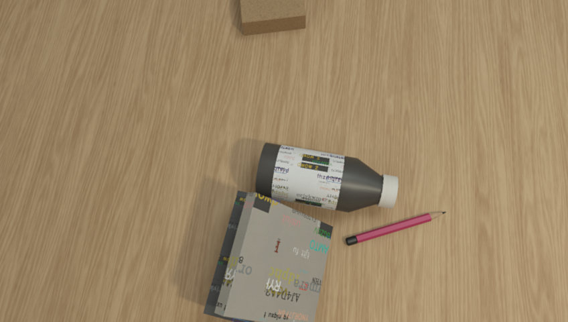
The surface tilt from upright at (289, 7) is 90°.
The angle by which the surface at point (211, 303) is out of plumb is 90°.
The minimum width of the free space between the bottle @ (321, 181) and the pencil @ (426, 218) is 18 mm.
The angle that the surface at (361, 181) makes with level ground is 27°.
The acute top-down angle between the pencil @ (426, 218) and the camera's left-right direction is 16°.
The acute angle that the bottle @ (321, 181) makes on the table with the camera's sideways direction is 11°.
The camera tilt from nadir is 18°.
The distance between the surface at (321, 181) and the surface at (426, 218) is 112 mm.
